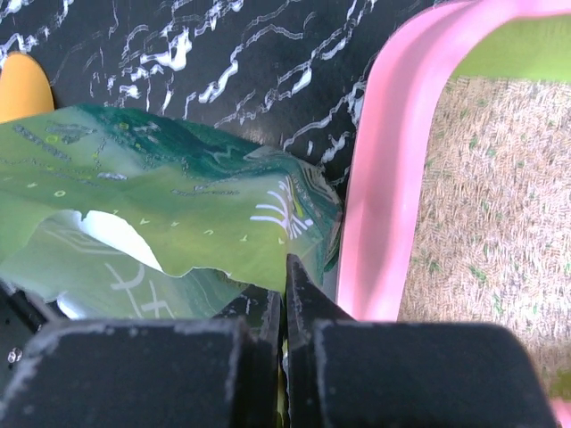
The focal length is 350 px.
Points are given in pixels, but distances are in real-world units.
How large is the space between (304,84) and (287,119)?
3.6 cm

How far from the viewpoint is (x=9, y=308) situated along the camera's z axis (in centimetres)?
40.8

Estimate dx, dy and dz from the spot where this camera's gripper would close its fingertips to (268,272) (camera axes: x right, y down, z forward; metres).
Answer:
(-0.005, -0.001, -0.034)

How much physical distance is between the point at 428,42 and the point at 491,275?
0.724ft

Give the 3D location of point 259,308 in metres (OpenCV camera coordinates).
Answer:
(-0.007, 0.023, 0.088)

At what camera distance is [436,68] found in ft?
0.592

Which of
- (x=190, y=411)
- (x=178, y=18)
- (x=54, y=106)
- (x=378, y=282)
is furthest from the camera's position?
(x=54, y=106)

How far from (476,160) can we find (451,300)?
13.1cm

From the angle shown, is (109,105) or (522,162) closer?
(522,162)

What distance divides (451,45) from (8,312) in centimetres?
51.5

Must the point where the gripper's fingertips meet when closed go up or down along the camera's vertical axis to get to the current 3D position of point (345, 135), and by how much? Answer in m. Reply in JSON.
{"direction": "up", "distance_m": 0.099}

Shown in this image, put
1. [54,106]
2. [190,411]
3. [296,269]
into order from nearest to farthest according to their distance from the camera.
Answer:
[190,411], [296,269], [54,106]

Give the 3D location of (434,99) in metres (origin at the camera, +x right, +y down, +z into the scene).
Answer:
(0.078, -0.064, 0.187)

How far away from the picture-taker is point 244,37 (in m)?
0.338

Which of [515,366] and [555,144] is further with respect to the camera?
[555,144]

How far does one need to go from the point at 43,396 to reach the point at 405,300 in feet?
1.120

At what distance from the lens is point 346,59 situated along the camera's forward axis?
0.328 meters

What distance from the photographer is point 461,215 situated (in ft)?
1.043

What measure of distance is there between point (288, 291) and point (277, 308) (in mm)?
12

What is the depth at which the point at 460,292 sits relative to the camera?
319 millimetres

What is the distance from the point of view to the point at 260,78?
0.341 meters

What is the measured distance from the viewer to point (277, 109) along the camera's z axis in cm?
34.2

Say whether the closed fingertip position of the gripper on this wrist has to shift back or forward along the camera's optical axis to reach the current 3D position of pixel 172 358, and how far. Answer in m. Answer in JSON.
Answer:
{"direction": "back", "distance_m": 0.117}

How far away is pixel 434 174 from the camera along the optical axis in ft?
1.058

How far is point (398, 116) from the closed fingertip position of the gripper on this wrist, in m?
0.113

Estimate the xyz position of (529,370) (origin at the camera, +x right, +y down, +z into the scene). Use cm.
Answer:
(2.2, 1.4, 3.2)

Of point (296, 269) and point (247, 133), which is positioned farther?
point (247, 133)
